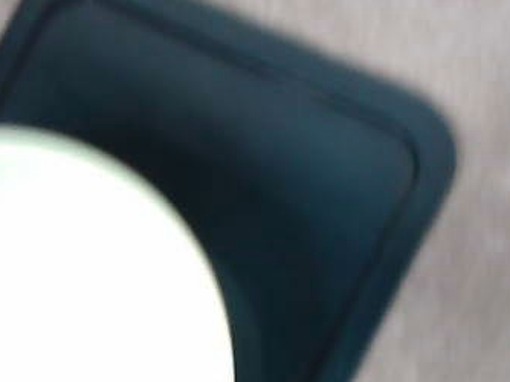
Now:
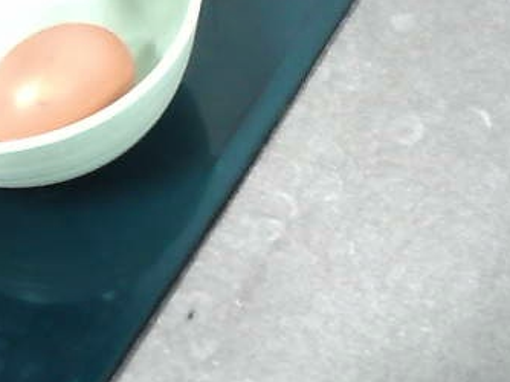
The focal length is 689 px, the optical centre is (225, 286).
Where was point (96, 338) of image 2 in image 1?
out of view
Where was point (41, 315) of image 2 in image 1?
out of view
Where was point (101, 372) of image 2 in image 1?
out of view
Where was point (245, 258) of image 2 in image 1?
out of view
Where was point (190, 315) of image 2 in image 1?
out of view
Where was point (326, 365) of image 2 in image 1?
out of view
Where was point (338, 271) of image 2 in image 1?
out of view
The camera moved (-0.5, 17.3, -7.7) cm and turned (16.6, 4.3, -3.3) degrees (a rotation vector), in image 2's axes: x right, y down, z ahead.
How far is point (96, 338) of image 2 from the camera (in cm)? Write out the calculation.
Match in image 1: out of view, so can't triangulate
Depth ≈ 24.1 cm
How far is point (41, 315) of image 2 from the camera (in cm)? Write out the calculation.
Match in image 1: out of view, so can't triangulate
Depth ≈ 24.6 cm
